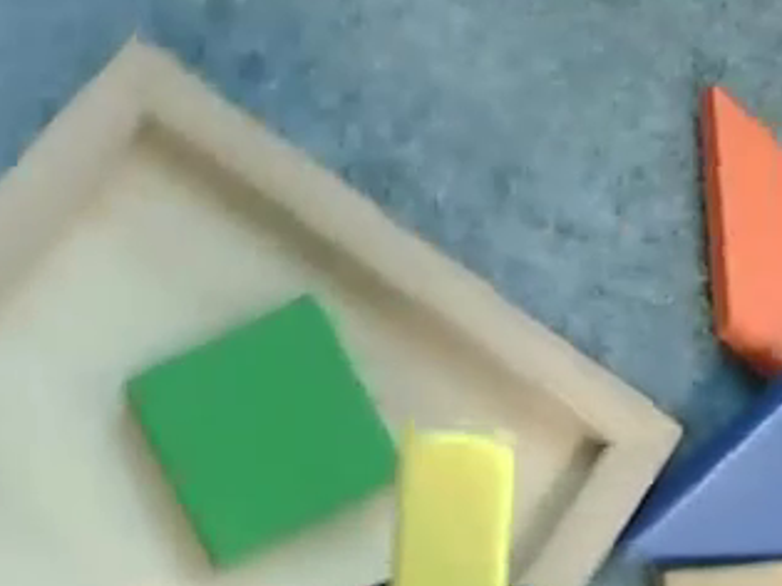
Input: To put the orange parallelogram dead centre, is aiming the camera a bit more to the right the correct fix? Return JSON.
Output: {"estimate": "yes"}
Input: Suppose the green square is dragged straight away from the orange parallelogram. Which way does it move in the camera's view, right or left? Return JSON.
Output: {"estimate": "left"}
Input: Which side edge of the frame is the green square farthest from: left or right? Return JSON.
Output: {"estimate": "right"}
